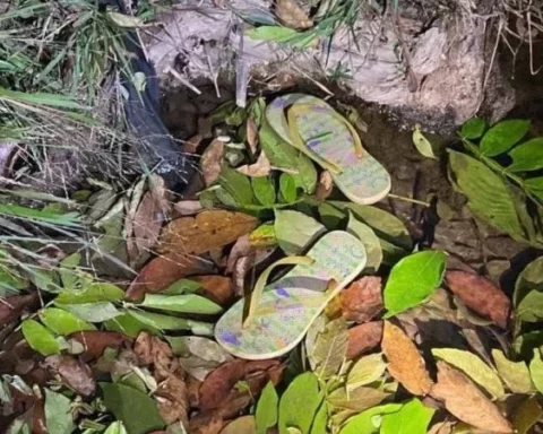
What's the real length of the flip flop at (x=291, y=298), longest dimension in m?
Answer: Approximately 0.23 meters
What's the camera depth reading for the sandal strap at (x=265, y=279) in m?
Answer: Approximately 1.79 meters
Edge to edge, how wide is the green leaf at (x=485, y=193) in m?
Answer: Approximately 0.06 meters
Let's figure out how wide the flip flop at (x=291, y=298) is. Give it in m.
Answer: Approximately 0.09 meters
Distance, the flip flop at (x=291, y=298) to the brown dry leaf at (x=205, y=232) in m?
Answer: Approximately 0.16 meters
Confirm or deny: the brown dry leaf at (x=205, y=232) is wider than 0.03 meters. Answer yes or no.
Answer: Yes
